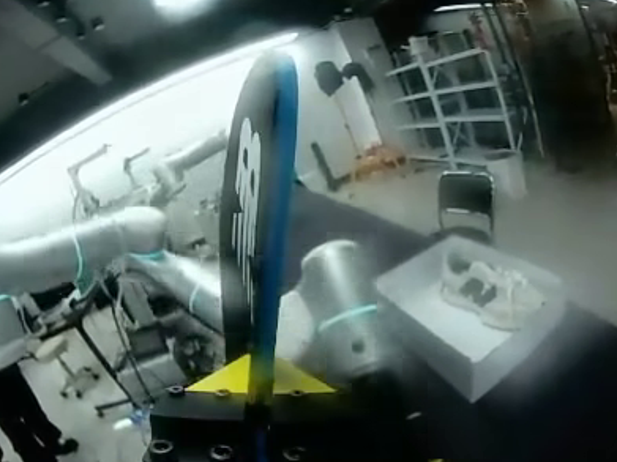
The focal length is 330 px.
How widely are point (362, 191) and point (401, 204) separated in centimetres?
101.8

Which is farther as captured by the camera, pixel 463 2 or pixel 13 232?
pixel 13 232

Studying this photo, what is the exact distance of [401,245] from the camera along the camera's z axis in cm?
112.8

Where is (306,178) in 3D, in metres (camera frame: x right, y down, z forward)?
(-0.020, -0.795, 5.072)

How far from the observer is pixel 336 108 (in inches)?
190.33

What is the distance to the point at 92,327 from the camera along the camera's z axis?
315.1cm

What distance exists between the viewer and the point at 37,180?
12.364 feet

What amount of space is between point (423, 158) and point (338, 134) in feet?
4.44

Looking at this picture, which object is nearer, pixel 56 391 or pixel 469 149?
pixel 56 391

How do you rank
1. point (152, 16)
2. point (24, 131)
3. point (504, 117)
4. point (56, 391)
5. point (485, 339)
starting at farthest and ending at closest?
point (24, 131), point (152, 16), point (504, 117), point (56, 391), point (485, 339)

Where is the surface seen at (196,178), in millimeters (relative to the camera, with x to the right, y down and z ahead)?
(-1487, -704, 4250)

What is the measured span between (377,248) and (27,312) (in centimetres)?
494.6

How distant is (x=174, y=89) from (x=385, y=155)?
3.35 metres

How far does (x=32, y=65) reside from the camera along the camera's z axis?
2.64 m

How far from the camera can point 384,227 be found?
1319 mm

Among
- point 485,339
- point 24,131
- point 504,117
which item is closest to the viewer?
point 485,339

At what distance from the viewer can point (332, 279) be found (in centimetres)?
45.8

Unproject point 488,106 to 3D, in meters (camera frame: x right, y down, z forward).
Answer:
(2.357, -1.576, 3.631)

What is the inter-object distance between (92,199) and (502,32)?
12.328 ft

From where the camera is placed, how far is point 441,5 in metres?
3.75

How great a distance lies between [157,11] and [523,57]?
4219mm

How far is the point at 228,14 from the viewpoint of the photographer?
13.355 feet

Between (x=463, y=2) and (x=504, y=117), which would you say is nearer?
(x=504, y=117)
